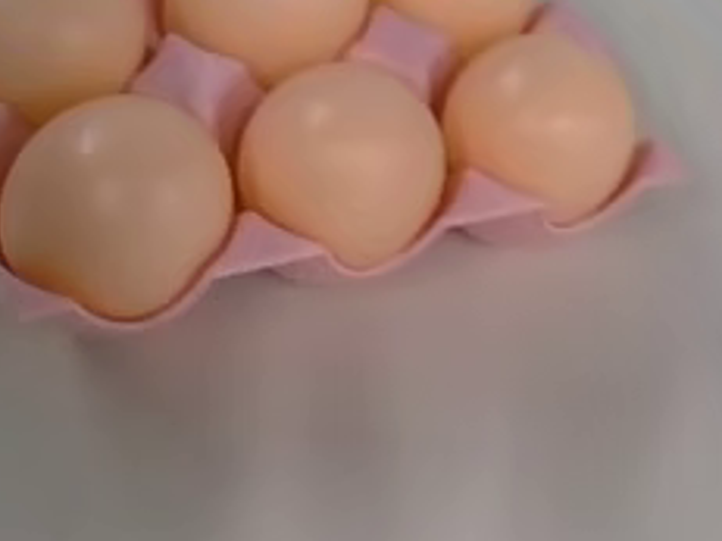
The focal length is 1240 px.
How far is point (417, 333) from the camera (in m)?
0.25
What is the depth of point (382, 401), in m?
0.23
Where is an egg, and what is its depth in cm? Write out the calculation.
Position in the image: (114, 214)
Endpoints: (20, 154), (216, 252)
Size in the image = √((216 - 20)² + (252 - 154)²) = 219 px
Physical size ≈ 3.6 cm
Depth = focal length · physical size / size in the image = 1240 · 3.6 / 219 = 20.4 cm
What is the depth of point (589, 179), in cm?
23.1
